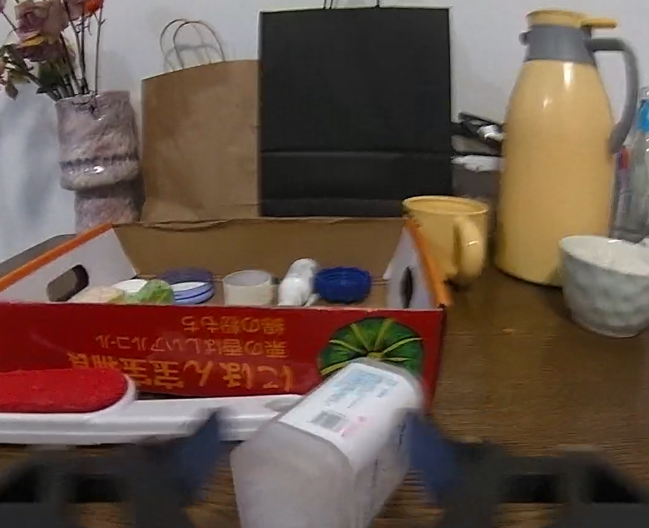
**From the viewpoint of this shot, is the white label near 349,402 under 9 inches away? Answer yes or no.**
yes

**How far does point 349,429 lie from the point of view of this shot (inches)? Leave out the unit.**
6.1

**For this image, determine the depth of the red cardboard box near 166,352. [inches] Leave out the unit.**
10.2

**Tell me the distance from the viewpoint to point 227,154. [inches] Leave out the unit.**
25.2

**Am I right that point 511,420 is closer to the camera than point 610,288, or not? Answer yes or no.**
yes

